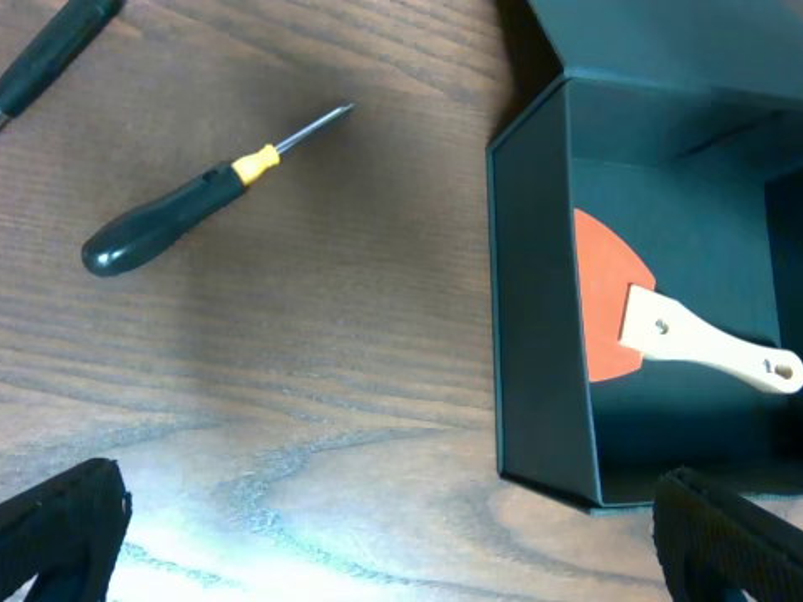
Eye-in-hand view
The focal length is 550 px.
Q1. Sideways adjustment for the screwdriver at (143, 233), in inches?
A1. Left by 4.3 inches.

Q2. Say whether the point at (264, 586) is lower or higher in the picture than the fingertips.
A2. Lower.

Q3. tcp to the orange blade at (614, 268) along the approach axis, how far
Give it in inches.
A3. Approx. 8.3 inches.

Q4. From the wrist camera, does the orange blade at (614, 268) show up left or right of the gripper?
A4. Right.

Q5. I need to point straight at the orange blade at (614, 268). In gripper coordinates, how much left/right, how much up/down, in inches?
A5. Right by 4.9 inches; down by 1.7 inches.

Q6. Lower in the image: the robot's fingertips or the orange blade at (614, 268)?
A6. The robot's fingertips.

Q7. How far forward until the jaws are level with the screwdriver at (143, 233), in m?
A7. Approx. 0.157 meters.

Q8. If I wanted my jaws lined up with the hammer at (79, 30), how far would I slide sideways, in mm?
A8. Left by 148 millimeters.

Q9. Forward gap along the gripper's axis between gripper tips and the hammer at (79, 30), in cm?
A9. Approx. 21.3 centimeters.

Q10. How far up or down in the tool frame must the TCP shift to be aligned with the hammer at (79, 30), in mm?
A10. Up by 76 millimeters.

